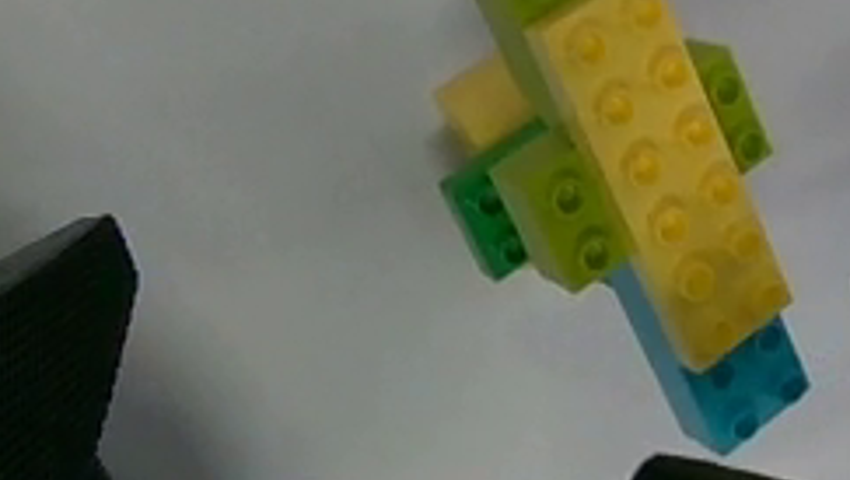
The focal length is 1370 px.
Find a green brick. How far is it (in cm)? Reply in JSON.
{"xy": [554, 194], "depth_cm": 31.4}
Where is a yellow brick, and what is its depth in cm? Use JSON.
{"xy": [613, 64], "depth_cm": 30.3}
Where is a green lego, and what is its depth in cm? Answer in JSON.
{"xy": [466, 194], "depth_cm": 36.7}
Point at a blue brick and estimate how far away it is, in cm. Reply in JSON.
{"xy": [725, 404], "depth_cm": 33.8}
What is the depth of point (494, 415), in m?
0.410
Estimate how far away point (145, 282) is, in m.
0.356
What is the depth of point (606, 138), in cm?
30.5
